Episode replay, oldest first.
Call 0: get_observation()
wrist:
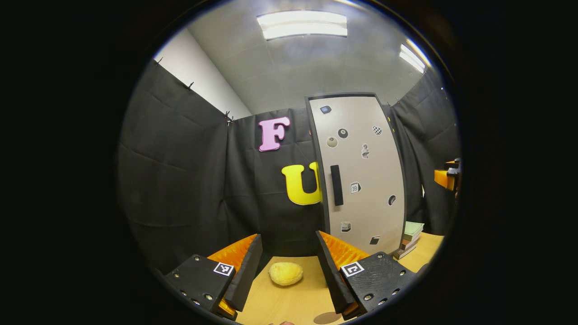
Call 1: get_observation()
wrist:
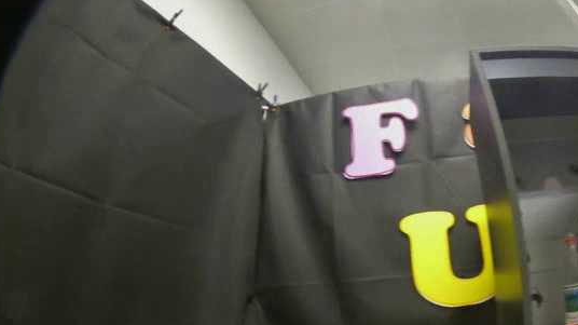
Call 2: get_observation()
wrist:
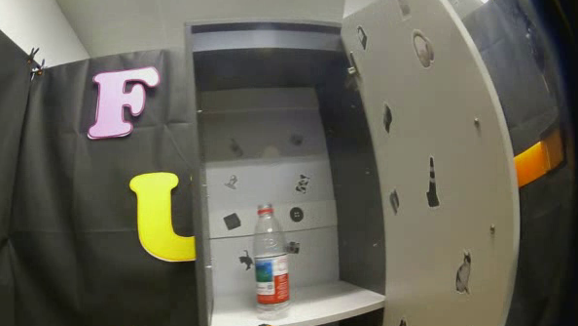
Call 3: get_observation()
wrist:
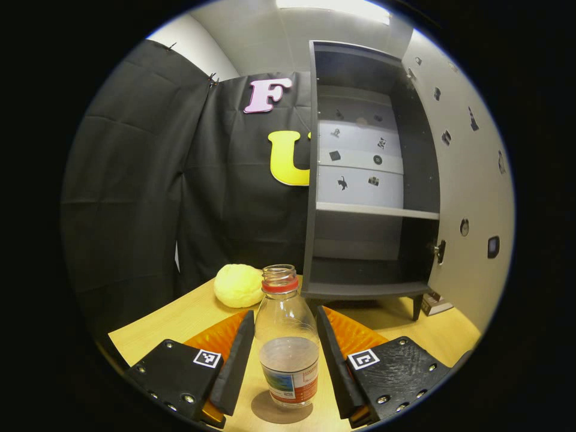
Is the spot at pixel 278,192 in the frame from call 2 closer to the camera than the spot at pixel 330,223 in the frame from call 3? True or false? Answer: false
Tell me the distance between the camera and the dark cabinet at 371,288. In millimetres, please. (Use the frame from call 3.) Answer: 389
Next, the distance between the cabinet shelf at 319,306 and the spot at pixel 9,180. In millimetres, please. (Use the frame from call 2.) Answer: 1135
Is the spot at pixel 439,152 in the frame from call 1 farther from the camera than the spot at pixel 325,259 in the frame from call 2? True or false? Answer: true
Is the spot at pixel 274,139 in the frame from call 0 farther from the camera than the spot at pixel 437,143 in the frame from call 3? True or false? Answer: true
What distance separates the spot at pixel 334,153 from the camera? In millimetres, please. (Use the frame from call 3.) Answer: 647
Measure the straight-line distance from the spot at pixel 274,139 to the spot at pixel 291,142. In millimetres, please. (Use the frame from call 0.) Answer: 147
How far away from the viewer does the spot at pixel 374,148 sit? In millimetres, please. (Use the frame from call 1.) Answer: 1114
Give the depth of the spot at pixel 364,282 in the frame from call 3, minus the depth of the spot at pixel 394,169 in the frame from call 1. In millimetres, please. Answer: -608
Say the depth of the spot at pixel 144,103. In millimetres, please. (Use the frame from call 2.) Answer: 998
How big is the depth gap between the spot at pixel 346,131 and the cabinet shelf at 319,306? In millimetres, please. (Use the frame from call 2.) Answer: 169
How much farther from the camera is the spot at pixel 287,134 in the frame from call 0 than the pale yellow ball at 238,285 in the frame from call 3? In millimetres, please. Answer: 591
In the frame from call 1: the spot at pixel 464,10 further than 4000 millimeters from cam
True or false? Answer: false
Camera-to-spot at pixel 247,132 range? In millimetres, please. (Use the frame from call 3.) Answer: 885
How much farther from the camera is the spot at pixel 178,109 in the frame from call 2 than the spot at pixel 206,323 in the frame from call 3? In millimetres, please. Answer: 603
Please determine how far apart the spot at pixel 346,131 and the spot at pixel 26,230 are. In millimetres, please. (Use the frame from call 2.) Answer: 1053
